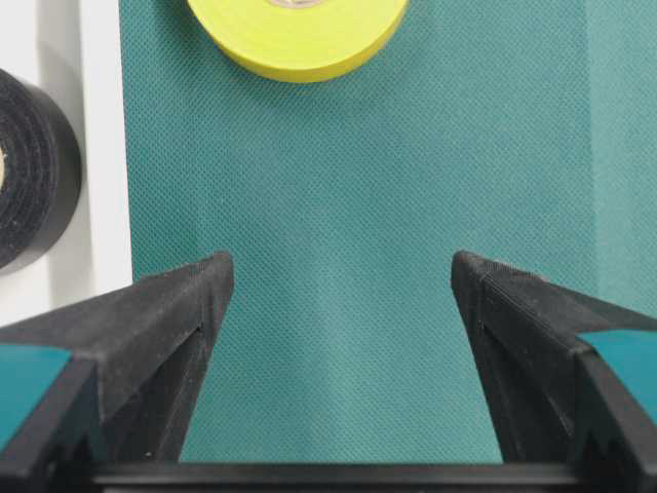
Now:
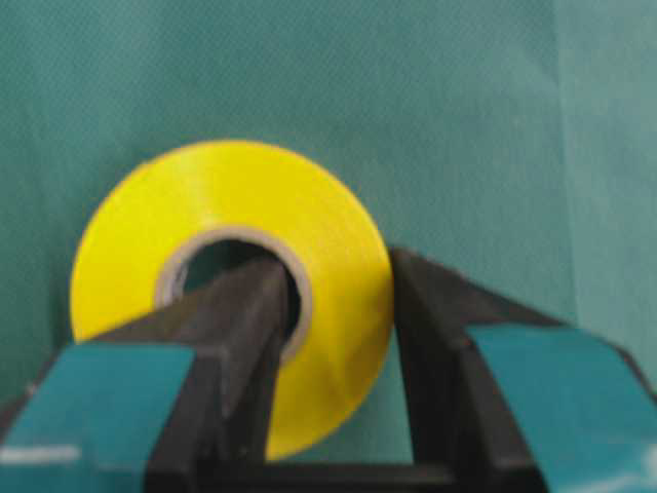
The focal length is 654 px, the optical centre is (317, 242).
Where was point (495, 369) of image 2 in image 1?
on the gripper
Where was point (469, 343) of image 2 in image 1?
on the gripper
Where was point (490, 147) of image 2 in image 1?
out of view
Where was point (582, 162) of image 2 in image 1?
out of view
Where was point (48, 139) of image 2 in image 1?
out of view
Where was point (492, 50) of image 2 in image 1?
out of view
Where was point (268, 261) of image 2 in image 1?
on the gripper
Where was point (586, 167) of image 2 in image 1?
out of view
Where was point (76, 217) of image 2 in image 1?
out of view
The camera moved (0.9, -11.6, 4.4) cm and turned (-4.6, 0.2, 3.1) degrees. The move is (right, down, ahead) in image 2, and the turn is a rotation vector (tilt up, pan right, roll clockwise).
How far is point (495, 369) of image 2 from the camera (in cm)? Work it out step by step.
Match in image 1: it moves with the camera, so can't triangulate
Depth ≈ 9.1 cm
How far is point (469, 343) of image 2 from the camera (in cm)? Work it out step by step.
Match in image 1: it moves with the camera, so can't triangulate
Depth ≈ 9.8 cm
